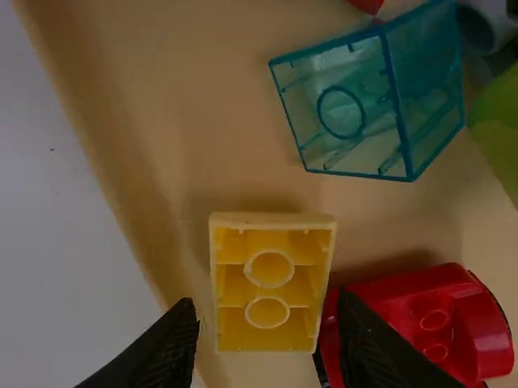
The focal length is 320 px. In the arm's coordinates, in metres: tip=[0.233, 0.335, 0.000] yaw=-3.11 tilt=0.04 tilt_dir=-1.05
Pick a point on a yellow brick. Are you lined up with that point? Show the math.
Yellow brick: pixel (270, 322)
Where the gripper would land: (267, 311)
Gap right in the picture ≈ 0.001 m
Gap up in the picture ≈ -0.001 m
Picture right, in the arm's axes = (cos(yaw), sin(yaw)) = (cos(-3.11), sin(-3.11)) = (-1.000, -0.032)
Picture up, in the arm's axes = (-sin(yaw), cos(yaw)) = (0.032, -1.000)
Move = gap right · picture right + gap up · picture up = 0.001 · (-1.000, -0.032) + (-0.001) · (0.032, -1.000) = (-0.001, 0.001) m
New position = tip + move = (0.233, 0.335) + (-0.001, 0.001) = (0.232, 0.336) m
Distance to move = √((-0.001)² + 0.001²) = 0.001 m
Lined up (within 0.02 m)? 0.001 < 0.02, so yes
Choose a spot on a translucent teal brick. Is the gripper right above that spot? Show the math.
Translucent teal brick: pixel (347, 114)
Where the gripper would land: (267, 311)
Gap right in the picture ≈ 0.020 m
Gap up in the picture ≈ 0.057 m
Picture right, in the arm's axes = (cos(yaw), sin(yaw)) = (cos(-3.11), sin(-3.11)) = (-1.000, -0.032)
Picture up, in the arm's axes = (-sin(yaw), cos(yaw)) = (0.032, -1.000)
Move = gap right · picture right + gap up · picture up = 0.020 · (-1.000, -0.032) + 0.057 · (0.032, -1.000) = (-0.018, -0.058) m
New position = tip + move = (0.233, 0.335) + (-0.018, -0.058) = (0.215, 0.277) m
Distance to move = √((-0.018)² + (-0.058)²) = 0.061 m
Lined up (within 0.02 m)? 0.061 ≥ 0.02, so no
